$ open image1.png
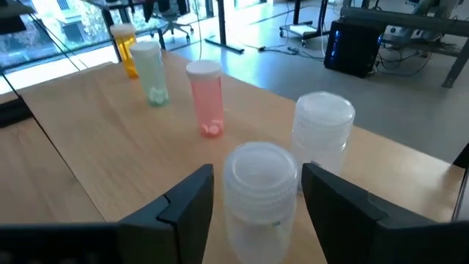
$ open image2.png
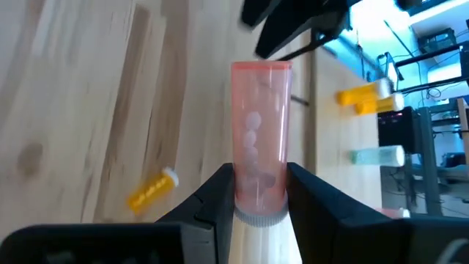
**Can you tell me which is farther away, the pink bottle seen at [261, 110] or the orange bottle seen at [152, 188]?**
The orange bottle

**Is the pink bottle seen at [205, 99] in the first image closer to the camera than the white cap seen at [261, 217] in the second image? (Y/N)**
N

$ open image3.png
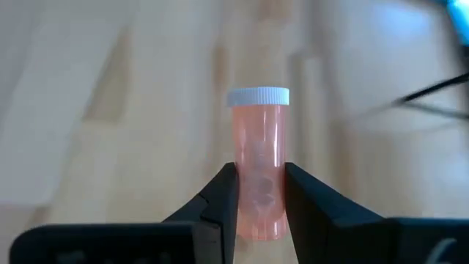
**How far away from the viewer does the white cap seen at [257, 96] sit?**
About 9.5 centimeters

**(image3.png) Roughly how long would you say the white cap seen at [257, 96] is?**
About 2.6 centimeters

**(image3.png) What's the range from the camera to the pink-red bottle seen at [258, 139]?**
About 9.5 centimeters

